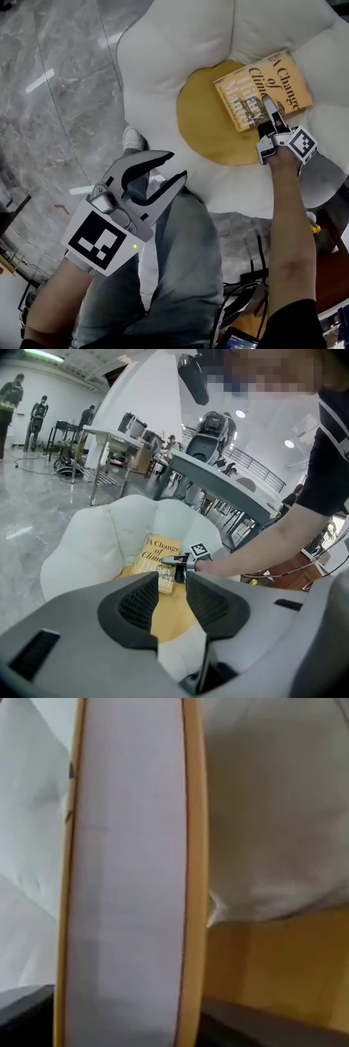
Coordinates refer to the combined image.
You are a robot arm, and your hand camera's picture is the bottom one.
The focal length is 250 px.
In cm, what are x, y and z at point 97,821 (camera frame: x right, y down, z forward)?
(-2.3, -1.6, 7.1)

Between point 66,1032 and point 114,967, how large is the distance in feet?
0.088

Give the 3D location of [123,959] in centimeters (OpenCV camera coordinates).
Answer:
(-1.4, 2.7, 7.2)

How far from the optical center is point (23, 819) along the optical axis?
22.8 cm

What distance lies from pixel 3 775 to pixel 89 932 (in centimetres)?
25.8

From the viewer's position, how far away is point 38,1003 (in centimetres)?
7.8

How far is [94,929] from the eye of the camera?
69 mm

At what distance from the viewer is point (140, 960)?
0.074 metres

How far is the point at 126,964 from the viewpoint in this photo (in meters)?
0.073

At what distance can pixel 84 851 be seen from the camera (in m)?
0.069

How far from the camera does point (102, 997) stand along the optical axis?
2.73 inches

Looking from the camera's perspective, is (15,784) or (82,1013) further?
(15,784)

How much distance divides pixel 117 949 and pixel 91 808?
0.044 m

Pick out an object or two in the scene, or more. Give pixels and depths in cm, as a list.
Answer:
- book (128,851): 7.4 cm

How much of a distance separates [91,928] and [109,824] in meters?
0.032

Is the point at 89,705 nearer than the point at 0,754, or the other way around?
the point at 89,705

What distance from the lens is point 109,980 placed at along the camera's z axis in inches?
2.77

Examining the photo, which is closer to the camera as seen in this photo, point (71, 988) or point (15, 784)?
point (71, 988)
